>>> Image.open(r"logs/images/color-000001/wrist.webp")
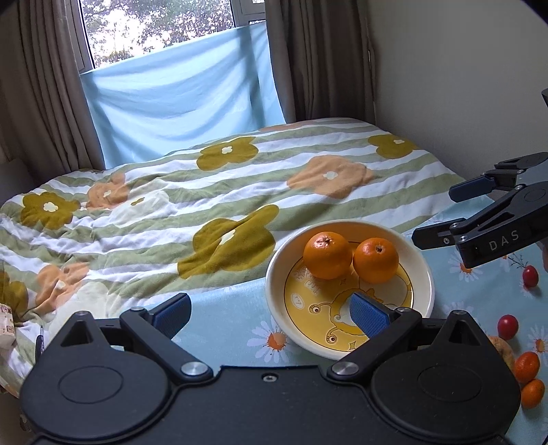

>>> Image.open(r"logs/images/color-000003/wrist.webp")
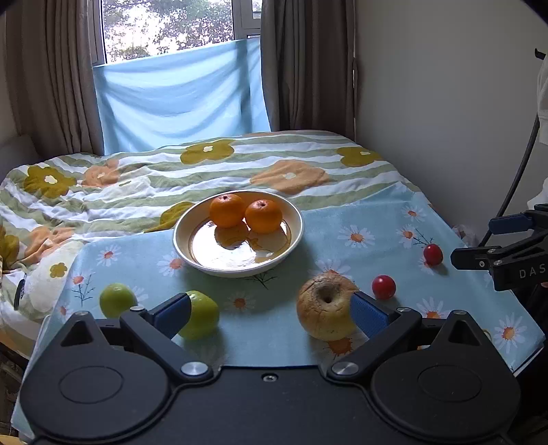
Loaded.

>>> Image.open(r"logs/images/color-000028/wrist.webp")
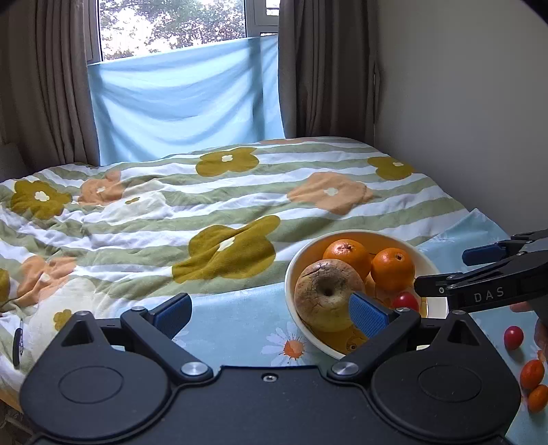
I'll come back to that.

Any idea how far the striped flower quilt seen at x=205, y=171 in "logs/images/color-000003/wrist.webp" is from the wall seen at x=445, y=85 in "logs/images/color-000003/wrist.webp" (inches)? 41.5
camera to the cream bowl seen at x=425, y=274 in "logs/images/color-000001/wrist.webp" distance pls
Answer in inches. 10.5
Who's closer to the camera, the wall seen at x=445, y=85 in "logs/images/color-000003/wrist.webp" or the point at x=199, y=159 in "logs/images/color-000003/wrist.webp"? wall seen at x=445, y=85 in "logs/images/color-000003/wrist.webp"
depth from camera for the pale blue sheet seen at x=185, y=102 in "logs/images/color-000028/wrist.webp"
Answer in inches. 49.3
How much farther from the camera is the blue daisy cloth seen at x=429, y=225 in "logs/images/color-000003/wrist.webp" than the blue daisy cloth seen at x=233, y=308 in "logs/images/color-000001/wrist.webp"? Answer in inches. 4.0
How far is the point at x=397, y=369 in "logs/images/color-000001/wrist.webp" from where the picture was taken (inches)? 2.2
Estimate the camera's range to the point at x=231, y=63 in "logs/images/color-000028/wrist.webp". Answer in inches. 46.7
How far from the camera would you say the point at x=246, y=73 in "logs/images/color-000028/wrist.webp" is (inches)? 48.9
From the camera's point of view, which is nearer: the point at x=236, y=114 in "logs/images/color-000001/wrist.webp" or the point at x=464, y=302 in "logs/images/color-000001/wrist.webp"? point at x=464, y=302 in "logs/images/color-000001/wrist.webp"
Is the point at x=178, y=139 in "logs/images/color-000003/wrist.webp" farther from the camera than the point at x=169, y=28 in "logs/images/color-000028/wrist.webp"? yes
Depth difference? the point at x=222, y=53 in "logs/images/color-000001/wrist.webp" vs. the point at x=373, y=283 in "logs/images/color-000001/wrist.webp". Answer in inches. 33.3
